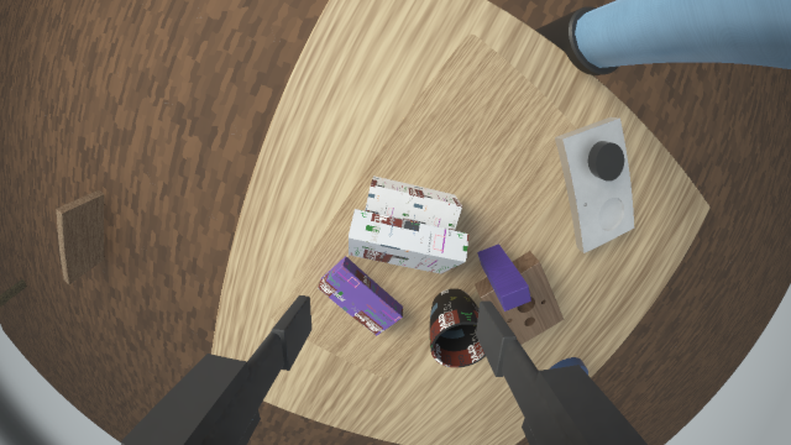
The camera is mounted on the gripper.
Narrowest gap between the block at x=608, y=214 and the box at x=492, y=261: 113 millimeters
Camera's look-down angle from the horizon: 70°
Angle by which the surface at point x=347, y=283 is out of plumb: 90°
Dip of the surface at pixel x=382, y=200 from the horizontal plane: 0°
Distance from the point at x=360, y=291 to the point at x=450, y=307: 114 millimeters
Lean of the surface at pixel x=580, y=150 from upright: 90°
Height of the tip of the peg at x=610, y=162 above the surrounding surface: 18 millimeters
